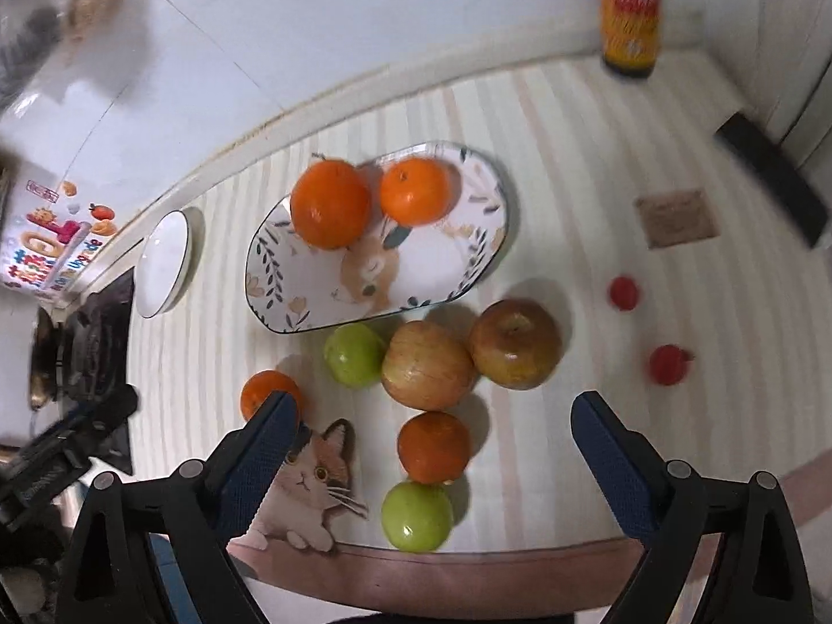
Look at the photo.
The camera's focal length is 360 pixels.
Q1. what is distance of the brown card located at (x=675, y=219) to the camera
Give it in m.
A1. 0.251m

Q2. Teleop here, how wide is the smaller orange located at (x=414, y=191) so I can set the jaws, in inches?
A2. 2.6in

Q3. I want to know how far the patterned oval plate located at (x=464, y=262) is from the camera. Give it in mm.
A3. 291mm

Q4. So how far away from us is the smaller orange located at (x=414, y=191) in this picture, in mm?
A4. 276mm

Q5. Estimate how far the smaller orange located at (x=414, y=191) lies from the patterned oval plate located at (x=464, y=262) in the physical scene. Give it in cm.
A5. 7.0cm

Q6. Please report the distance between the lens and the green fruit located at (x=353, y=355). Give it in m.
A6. 0.259m

